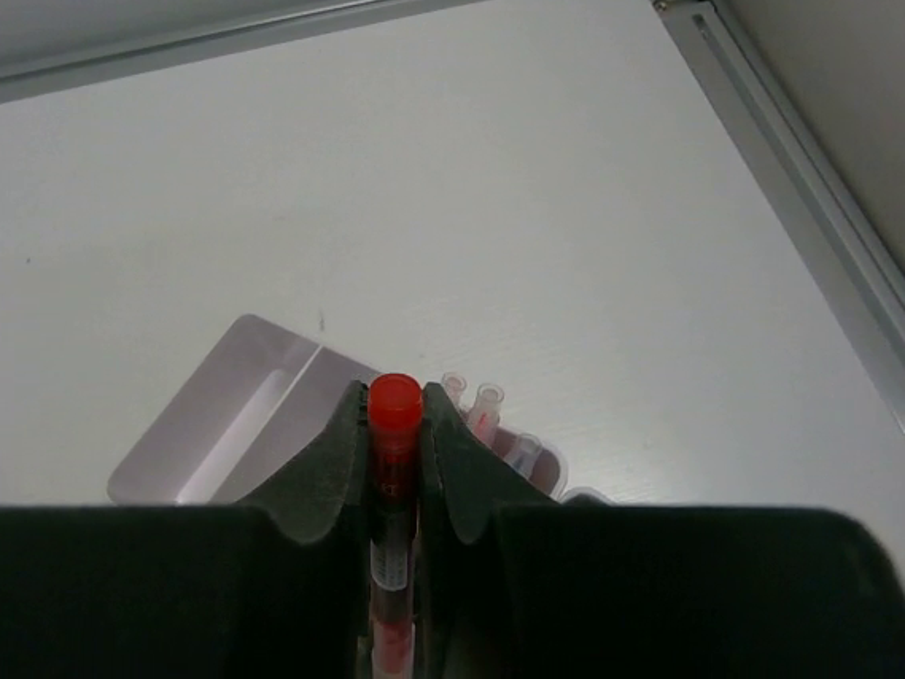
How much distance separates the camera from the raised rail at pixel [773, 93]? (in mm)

About 421 mm.

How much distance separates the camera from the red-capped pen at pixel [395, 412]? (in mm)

About 106 mm.

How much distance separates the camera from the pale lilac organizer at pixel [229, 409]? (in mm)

About 304 mm.

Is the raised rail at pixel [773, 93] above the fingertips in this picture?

Yes.

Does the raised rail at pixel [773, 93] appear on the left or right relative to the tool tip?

Right.

